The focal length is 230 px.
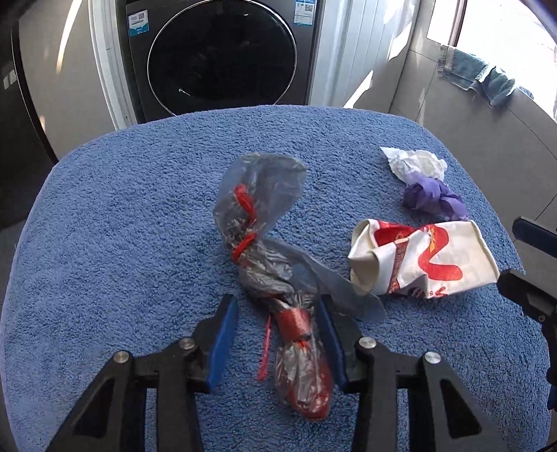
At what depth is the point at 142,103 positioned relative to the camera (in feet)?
1.983

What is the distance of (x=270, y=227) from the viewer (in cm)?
11.8

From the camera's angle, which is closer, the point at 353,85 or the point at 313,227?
the point at 313,227

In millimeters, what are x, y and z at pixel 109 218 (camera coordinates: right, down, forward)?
(-141, -9, 152)

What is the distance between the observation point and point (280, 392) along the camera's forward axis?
0.284ft

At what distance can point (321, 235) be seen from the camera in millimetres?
156

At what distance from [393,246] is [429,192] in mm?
87

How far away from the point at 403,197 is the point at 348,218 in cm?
7.0

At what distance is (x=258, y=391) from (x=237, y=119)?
261 mm

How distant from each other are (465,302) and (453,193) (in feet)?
0.315

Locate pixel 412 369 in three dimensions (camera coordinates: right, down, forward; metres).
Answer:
(0.050, 0.052, 0.061)

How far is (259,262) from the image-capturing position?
116 millimetres

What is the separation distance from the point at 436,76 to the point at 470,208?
2.427ft

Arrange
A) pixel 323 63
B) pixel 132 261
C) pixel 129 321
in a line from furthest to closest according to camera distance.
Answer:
pixel 323 63 > pixel 132 261 > pixel 129 321

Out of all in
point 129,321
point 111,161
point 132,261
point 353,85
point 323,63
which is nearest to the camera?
point 129,321

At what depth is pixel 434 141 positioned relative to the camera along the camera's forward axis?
274 mm

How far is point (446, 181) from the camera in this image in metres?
0.215

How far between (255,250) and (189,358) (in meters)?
0.065

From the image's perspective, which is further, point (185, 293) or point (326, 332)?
point (185, 293)

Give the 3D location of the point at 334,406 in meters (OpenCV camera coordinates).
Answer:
(0.030, 0.095, 0.090)

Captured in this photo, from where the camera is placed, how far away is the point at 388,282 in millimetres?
108

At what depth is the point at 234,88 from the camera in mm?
645

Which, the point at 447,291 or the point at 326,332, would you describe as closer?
the point at 326,332
